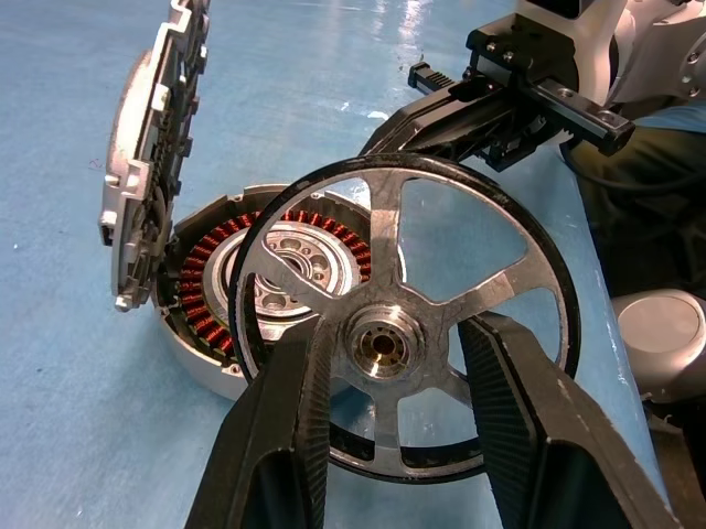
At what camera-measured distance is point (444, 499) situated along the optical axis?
14.3 centimetres

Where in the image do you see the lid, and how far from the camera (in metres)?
(154, 142), 0.108 metres

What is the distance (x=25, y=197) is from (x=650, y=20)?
30.4 centimetres

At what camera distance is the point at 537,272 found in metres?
0.09

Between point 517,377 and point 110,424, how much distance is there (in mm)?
138

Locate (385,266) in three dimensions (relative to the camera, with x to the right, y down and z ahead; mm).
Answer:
(7, 0, 94)

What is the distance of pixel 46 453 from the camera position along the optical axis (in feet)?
0.46

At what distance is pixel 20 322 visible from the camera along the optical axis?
0.543 ft

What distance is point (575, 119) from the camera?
0.17 meters

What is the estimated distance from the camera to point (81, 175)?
0.22 m

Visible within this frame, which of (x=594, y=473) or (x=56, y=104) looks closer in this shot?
(x=594, y=473)

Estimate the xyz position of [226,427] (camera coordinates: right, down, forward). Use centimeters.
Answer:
(-1.9, 2.5, 6.6)

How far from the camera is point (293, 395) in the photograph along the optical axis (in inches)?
2.71

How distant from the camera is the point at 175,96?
0.12 m

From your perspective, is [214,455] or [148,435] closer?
[214,455]

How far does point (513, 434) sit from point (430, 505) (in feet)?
0.29

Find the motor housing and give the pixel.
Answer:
(222, 287)

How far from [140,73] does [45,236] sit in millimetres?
131

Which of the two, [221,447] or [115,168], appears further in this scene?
[115,168]

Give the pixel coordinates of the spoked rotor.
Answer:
(407, 332)
